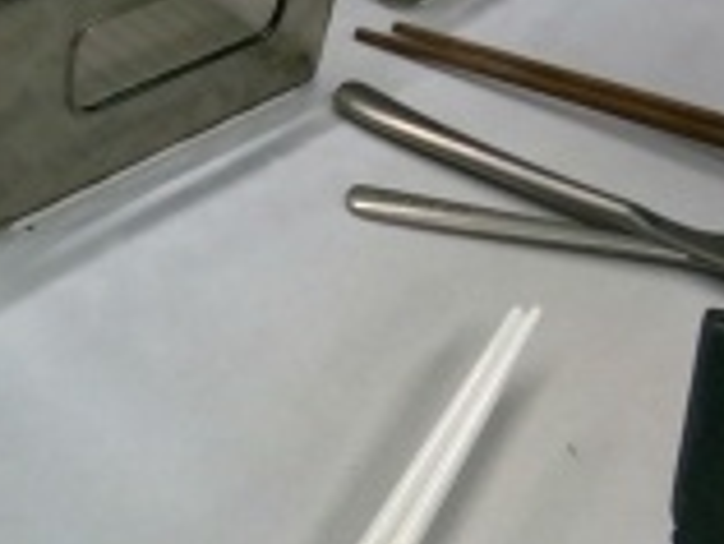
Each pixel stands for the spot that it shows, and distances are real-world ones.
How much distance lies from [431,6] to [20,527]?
280 millimetres

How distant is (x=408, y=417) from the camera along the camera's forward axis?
268 millimetres

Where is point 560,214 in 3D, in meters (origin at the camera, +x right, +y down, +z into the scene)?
(0.062, -0.018, 0.339)

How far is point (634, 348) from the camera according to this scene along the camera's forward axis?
1.001 feet

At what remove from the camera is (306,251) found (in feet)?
0.993

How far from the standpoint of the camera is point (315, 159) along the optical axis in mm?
335

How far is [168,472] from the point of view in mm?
238

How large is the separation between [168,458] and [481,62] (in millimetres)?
211

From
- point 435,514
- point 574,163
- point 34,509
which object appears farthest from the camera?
point 574,163

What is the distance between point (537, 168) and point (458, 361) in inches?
3.44

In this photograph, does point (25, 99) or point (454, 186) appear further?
point (454, 186)

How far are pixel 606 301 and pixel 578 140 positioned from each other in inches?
3.15

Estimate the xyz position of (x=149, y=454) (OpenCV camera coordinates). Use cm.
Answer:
(-5.2, 4.5, 24.1)

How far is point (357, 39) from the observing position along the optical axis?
1.285ft

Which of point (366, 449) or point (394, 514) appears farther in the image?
point (366, 449)

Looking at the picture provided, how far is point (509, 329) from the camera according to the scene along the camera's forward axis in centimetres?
28.8

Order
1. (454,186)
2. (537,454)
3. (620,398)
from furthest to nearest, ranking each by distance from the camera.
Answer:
(454,186)
(620,398)
(537,454)

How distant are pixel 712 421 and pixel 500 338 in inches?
7.39

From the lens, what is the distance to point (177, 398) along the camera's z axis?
254 mm

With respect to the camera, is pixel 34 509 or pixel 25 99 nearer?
pixel 34 509

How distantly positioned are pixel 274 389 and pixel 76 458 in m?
0.056

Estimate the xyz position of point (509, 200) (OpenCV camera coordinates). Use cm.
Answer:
(4.6, -2.3, 34.0)

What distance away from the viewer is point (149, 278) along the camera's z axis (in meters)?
0.280
